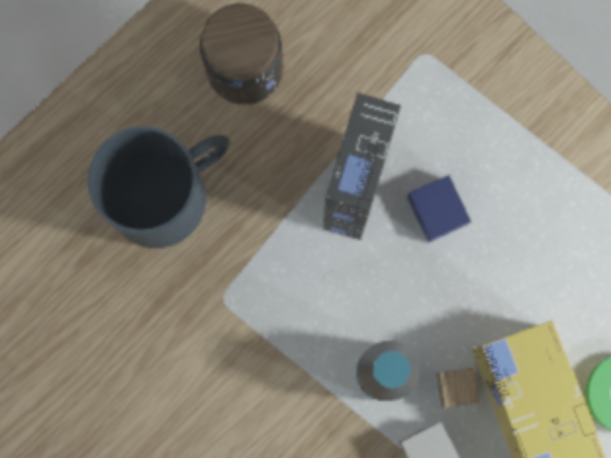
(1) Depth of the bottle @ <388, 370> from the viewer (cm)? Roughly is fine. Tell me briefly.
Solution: Estimated at 107 cm.
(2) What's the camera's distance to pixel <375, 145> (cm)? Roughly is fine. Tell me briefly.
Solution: 101 cm.
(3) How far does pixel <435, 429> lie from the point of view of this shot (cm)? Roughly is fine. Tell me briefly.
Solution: Close to 113 cm.
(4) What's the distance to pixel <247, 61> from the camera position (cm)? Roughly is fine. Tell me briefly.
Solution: Its depth is about 111 cm.
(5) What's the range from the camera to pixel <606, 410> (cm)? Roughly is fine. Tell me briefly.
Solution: Somewhere near 115 cm.
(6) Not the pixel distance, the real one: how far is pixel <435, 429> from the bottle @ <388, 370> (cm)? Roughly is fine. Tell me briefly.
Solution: Roughly 9 cm.
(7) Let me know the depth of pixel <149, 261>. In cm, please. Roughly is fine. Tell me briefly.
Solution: 118 cm.
